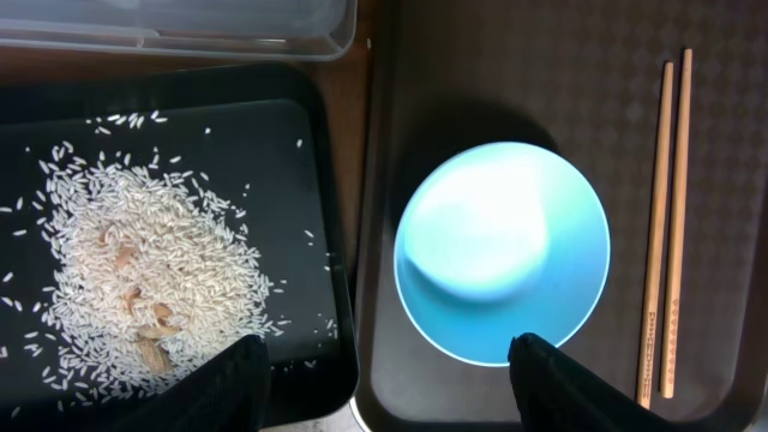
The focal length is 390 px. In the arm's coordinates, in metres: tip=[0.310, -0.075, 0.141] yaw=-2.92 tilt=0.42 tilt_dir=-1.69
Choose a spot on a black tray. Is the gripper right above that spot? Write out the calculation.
Black tray: at (342, 299)
Spot straight below the gripper: (348, 255)
Gap right in the image ≈ -0.004 m
Gap up in the image ≈ -0.028 m
Image right, in the arm's axes = (cos(yaw), sin(yaw)) = (cos(-2.92), sin(-2.92)) = (-0.976, -0.220)
Image up, in the arm's axes = (-sin(yaw), cos(yaw)) = (0.220, -0.976)
Move = gap right · image right + gap up · image up = -0.004 · (-0.976, -0.220) + (-0.028) · (0.220, -0.976) = (-0.002, 0.028) m
Goal = tip + move = (0.310, -0.075) + (-0.002, 0.028) = (0.308, -0.047) m
Length of the move = √((-0.002)² + 0.028²) = 0.028 m
Lined up (within 0.02 m)? 0.028 ≥ 0.02, so no
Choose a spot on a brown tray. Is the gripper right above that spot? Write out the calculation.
Brown tray: at (504, 72)
Spot straight below the gripper: (348, 255)
Gap right in the image ≈ 0.098 m
Gap up in the image ≈ 0.117 m
Image right, in the arm's axes = (cos(yaw), sin(yaw)) = (cos(-2.92), sin(-2.92)) = (-0.976, -0.220)
Image up, in the arm's axes = (-sin(yaw), cos(yaw)) = (0.220, -0.976)
Move = gap right · image right + gap up · image up = 0.098 · (-0.976, -0.220) + 0.117 · (0.220, -0.976) = (-0.070, -0.136) m
Goal = tip + move = (0.310, -0.075) + (-0.070, -0.136) = (0.240, -0.211) m
Length of the move = √((-0.070)² + (-0.136)²) = 0.153 m
Lined up (within 0.02 m)? 0.153 ≥ 0.02, so no
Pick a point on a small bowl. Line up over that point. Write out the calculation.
Small bowl: at (502, 251)
Spot straight below the gripper: (348, 255)
Gap right in the image ≈ 0.100 m
Gap up in the image ≈ 0.001 m
Image right, in the arm's axes = (cos(yaw), sin(yaw)) = (cos(-2.92), sin(-2.92)) = (-0.976, -0.220)
Image up, in the arm's axes = (-sin(yaw), cos(yaw)) = (0.220, -0.976)
Move = gap right · image right + gap up · image up = 0.100 · (-0.976, -0.220) + 0.001 · (0.220, -0.976) = (-0.097, -0.023) m
Goal = tip + move = (0.310, -0.075) + (-0.097, -0.023) = (0.213, -0.098) m
Length of the move = √((-0.097)² + (-0.023)²) = 0.100 m
Lined up before the move (within 0.02 m)? 0.100 ≥ 0.02, so no
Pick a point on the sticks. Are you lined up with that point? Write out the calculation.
Sticks: at (659, 216)
Spot straight below the gripper: (348, 255)
Gap right in the image ≈ 0.217 m
Gap up in the image ≈ 0.025 m
Image right, in the arm's axes = (cos(yaw), sin(yaw)) = (cos(-2.92), sin(-2.92)) = (-0.976, -0.220)
Image up, in the arm's axes = (-sin(yaw), cos(yaw)) = (0.220, -0.976)
Move = gap right · image right + gap up · image up = 0.217 · (-0.976, -0.220) + 0.025 · (0.220, -0.976) = (-0.206, -0.072) m
Goal = tip + move = (0.310, -0.075) + (-0.206, -0.072) = (0.104, -0.147) m
Length of the move = √((-0.206)² + (-0.072)²) = 0.218 m
Lined up (within 0.02 m)? 0.218 ≥ 0.02, so no
